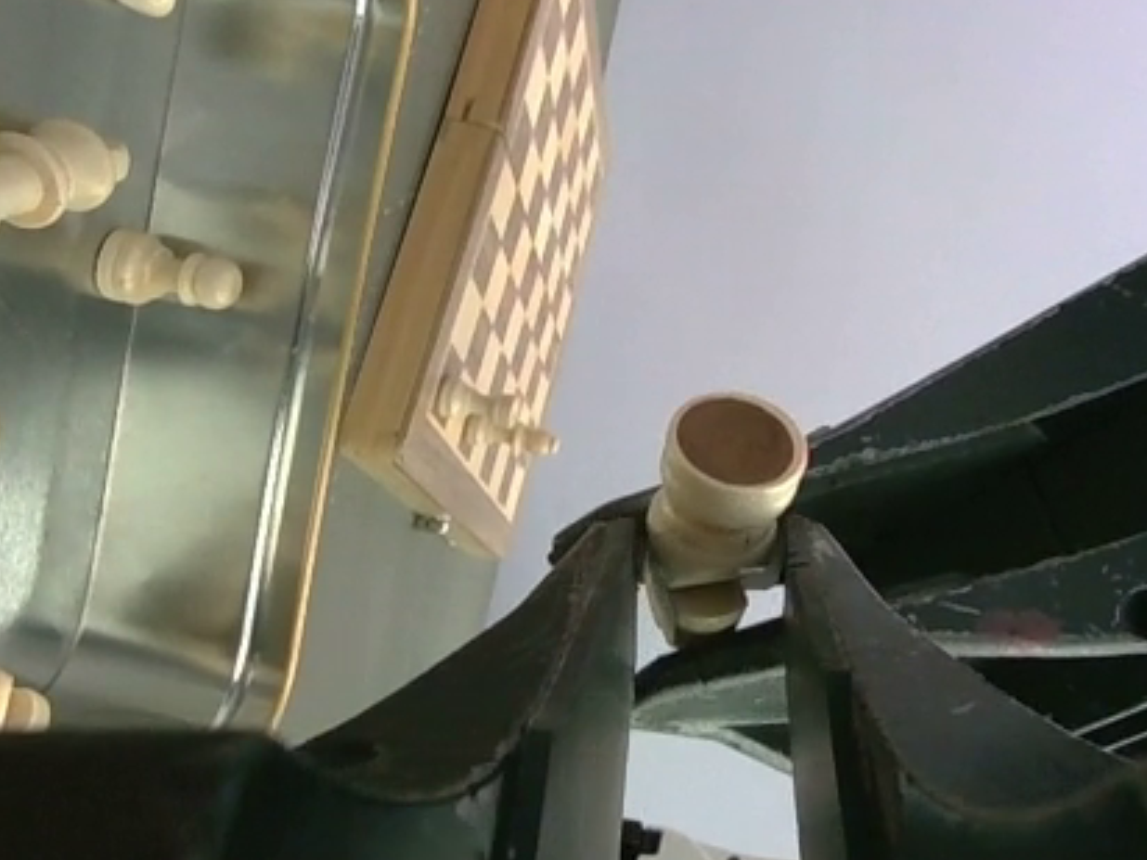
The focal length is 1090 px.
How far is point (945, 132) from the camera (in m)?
0.863
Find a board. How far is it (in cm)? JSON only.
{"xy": [477, 307], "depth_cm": 47.9}
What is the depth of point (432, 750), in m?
0.074
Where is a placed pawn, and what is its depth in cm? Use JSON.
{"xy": [137, 268], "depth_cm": 22.9}
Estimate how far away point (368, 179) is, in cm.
23.8
